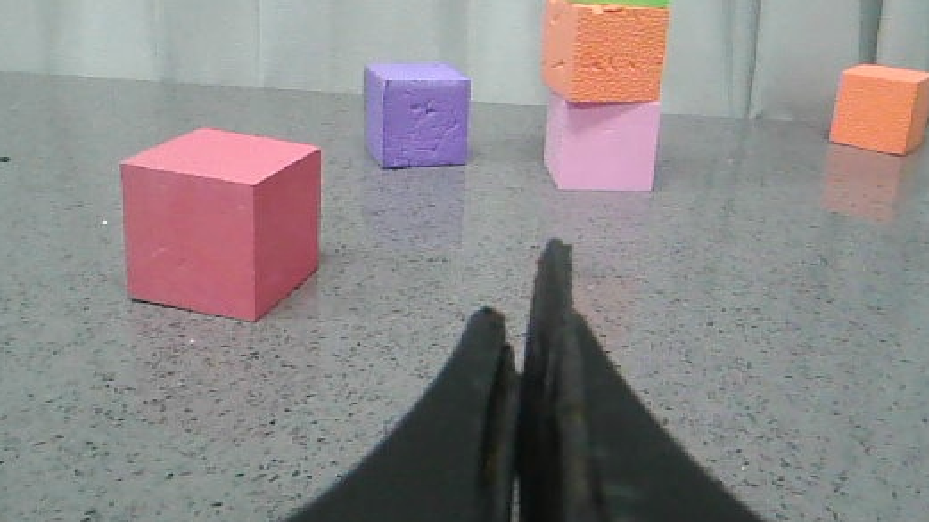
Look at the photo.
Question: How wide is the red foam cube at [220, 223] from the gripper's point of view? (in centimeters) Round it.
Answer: approx. 8 cm

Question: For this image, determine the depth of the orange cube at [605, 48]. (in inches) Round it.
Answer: approx. 21 in

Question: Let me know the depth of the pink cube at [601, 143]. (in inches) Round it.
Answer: approx. 22 in

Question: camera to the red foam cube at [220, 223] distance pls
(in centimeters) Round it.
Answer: approx. 35 cm

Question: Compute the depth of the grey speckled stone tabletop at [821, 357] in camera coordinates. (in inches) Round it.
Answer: approx. 14 in

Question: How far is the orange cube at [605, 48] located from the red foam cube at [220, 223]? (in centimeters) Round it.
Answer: approx. 26 cm

